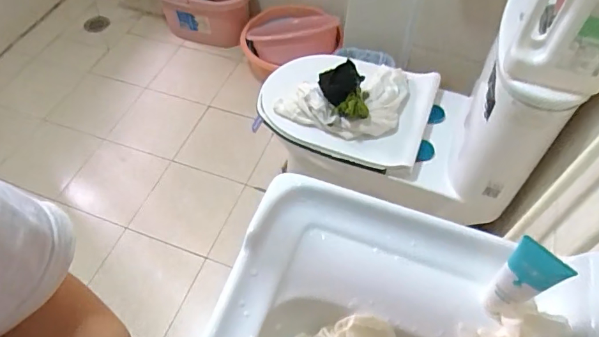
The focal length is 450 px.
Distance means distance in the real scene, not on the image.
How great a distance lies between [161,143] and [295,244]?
4.118 ft

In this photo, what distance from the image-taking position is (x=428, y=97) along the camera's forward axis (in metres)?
1.291

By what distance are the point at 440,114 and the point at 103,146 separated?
127.4 cm

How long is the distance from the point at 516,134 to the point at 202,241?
3.246ft

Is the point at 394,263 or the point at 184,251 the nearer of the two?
the point at 394,263

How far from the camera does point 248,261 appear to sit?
25.16 inches

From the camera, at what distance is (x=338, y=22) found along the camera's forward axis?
1744 millimetres

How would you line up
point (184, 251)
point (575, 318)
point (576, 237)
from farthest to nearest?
point (184, 251) > point (576, 237) > point (575, 318)

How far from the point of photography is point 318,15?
192.0 centimetres

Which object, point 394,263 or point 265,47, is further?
point 265,47

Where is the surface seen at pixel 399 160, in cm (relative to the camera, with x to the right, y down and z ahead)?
(25.6, -2.1, 118.1)

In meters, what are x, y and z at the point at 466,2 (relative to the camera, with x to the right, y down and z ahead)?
(0.553, -0.551, 1.532)

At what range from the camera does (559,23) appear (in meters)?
0.724

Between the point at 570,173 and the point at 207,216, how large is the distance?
1101 millimetres

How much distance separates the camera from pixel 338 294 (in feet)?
2.125

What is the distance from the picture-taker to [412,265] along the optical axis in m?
0.678

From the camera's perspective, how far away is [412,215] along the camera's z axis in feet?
2.285

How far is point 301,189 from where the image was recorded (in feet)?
2.306

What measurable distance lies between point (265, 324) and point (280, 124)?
2.314 feet

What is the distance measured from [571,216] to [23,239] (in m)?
0.826

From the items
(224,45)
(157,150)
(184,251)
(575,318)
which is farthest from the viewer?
(224,45)

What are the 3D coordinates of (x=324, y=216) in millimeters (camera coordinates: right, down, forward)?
(38, 74, 696)
